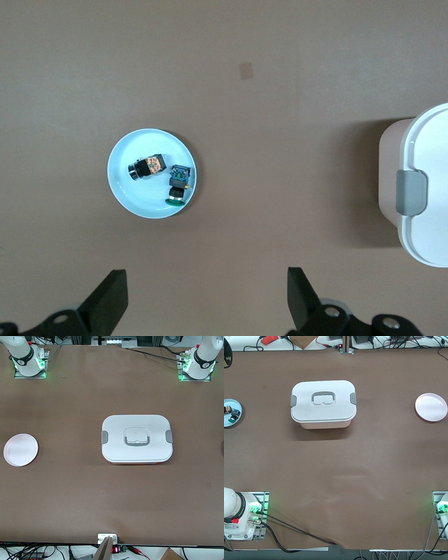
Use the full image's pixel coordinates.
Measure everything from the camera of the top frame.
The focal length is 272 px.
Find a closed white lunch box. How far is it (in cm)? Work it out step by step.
Position in the image: (426, 182)
Opposite edges: (413, 119), (413, 256)
Apparent span = 256 - 119 = 137 px
True span ~ 19.7 cm
Distance from the camera = focal length * true span / apparent span = 272 * 19.7 / 137 = 39.1 cm
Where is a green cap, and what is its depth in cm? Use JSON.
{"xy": [179, 183], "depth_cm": 53.3}
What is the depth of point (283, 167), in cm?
53.8
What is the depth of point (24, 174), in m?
0.593
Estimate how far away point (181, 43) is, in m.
0.518
